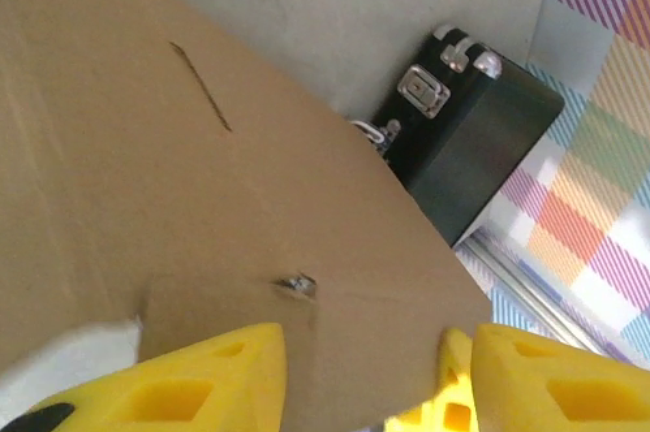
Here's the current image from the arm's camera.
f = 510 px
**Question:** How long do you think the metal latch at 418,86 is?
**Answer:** That's around 3.9cm.

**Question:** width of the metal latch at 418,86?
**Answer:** About 2.6cm.

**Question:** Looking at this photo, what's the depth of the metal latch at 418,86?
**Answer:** It's roughly 39.1cm from the lens.

